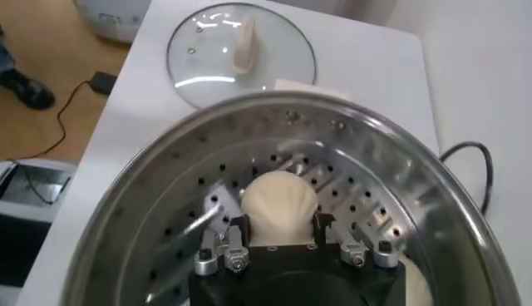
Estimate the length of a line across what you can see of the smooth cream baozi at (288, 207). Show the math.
Real span ≈ 6.7 cm
Endpoints: (242, 209), (317, 206)
Span in the image = √((317 − 242)² + (209 − 206)²) = 75 px
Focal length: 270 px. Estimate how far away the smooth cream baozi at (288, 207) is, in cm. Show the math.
Depth = focal length × real span / span in the image = 270 × 6.7 / 75 = 24.1 cm
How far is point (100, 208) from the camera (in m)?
0.186
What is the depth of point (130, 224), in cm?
21.3
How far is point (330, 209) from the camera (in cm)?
27.4
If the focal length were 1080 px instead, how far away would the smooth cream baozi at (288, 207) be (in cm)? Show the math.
Depth = focal length × real span / span in the image = 1080 × 6.7 / 75 = 96.5 cm
